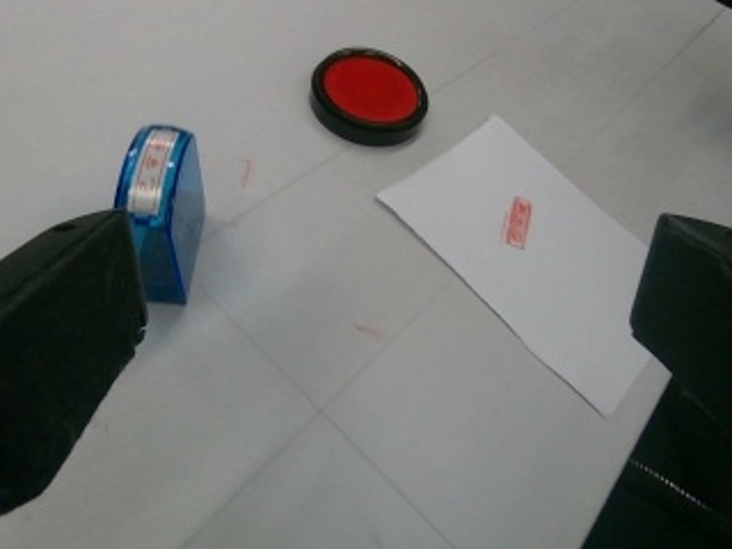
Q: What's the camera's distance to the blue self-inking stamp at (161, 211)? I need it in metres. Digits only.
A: 0.163
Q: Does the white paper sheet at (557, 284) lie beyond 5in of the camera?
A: Yes.
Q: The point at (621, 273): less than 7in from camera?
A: No.
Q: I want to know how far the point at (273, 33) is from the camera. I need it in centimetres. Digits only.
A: 31.1
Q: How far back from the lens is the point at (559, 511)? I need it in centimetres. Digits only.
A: 19.7
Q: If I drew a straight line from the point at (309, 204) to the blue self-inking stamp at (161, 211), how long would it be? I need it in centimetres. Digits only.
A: 9.4
